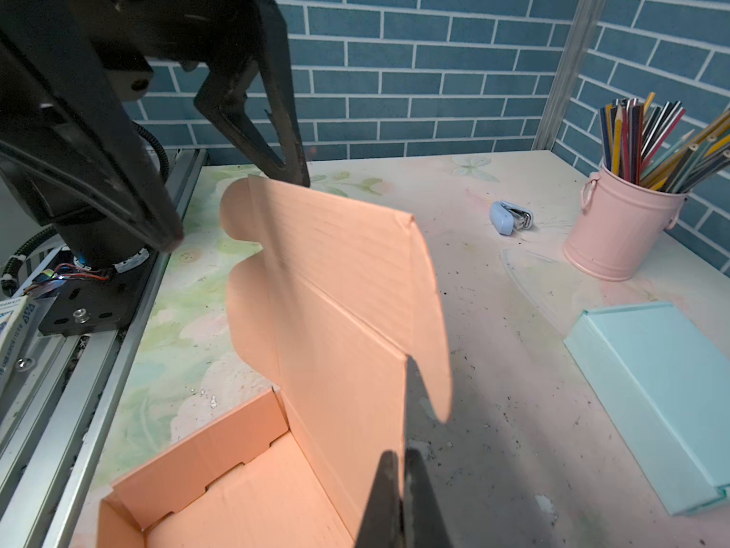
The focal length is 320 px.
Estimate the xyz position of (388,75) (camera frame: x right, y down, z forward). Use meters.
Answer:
(0.048, -0.348, 0.615)

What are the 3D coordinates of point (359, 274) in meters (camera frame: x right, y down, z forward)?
(-0.001, 0.000, 0.102)

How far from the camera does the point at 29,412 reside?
0.911 ft

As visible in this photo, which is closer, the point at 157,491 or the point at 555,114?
the point at 157,491

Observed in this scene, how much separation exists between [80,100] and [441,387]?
0.400 ft

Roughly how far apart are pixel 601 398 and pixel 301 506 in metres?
0.264

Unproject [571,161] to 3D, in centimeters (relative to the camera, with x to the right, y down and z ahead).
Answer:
(46.5, -23.4, 68.5)

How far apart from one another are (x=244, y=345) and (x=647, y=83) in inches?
28.34

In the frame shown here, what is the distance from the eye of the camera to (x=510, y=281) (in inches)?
15.16

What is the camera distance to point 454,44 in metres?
0.602

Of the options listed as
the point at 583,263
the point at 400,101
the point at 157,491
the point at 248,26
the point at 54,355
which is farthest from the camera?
the point at 400,101

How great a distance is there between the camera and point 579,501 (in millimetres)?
216

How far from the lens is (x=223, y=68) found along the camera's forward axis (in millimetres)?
174

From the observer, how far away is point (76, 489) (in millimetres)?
237

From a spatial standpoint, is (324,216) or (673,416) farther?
(673,416)

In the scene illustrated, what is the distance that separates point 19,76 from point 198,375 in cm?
23.9

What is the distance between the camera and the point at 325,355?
144 mm

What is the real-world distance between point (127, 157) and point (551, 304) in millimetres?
388

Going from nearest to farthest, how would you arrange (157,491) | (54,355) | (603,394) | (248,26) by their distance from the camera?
1. (248,26)
2. (157,491)
3. (603,394)
4. (54,355)

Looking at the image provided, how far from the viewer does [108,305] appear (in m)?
0.346

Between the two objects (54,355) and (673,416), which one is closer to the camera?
(673,416)

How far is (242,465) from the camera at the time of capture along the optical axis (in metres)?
0.242

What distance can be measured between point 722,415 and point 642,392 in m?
0.056
